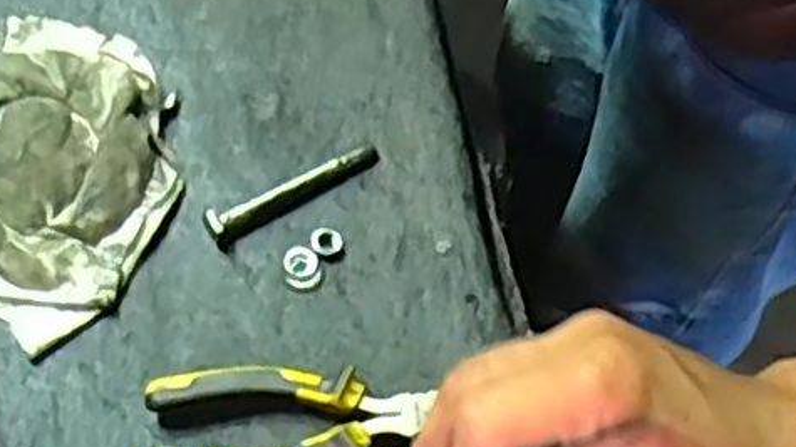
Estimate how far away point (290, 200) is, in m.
0.56
